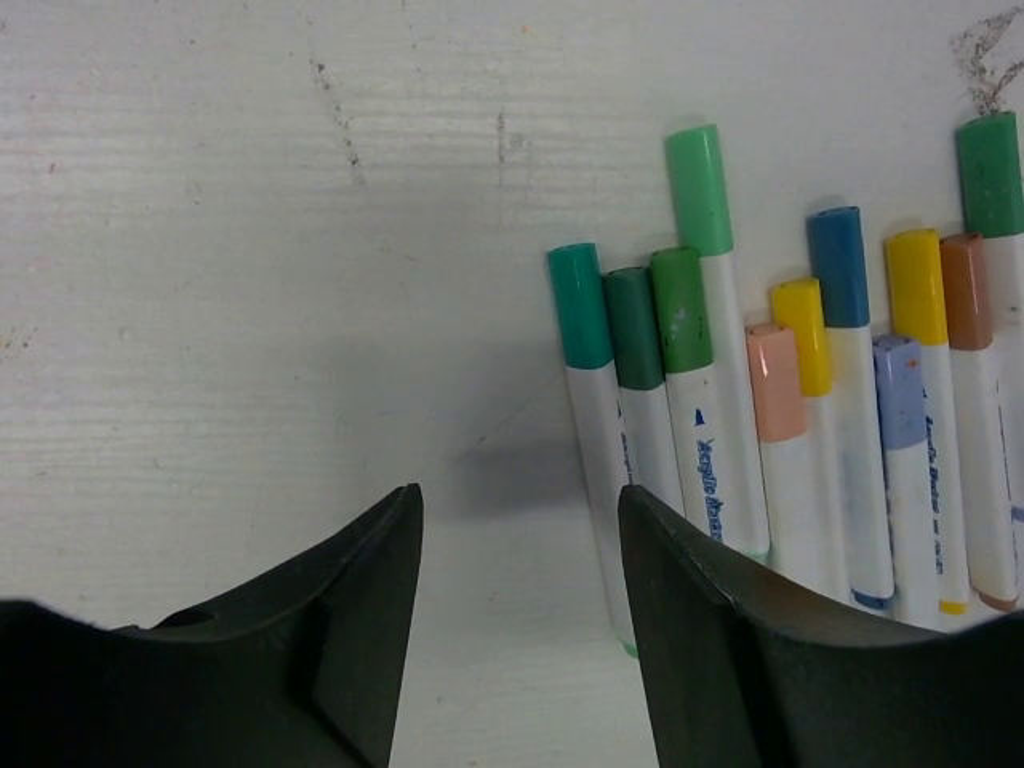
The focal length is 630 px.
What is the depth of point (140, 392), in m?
0.16
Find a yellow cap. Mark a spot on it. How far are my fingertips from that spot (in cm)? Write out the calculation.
Where the fingertips would meet: pixel (519, 470), depth ≈ 14.9 cm
Yellow cap: pixel (797, 296), depth ≈ 16.4 cm
Forward = object depth - fingertip depth = 16.4 - 14.9 = 1.5 cm
Right of the fingertips ≈ 7.3 cm
Down from the fingertips ≈ -4.3 cm
Straight-line distance = √(forward² + right² + down²) = √(1.5² + 7.3² + (-4.3)²) = 8.6 cm
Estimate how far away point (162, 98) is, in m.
0.14
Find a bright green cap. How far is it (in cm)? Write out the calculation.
Location: (677, 280)
Opposite edges: (672, 248), (690, 370)
Size in pixels = √((690 - 672)² + (370 - 248)²) = 123 px
Physical size ≈ 3.1 cm
Distance from the camera = focal length × physical size / size in pixels = 630 × 3.1 / 123 = 15.9 cm
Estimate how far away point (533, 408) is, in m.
0.17
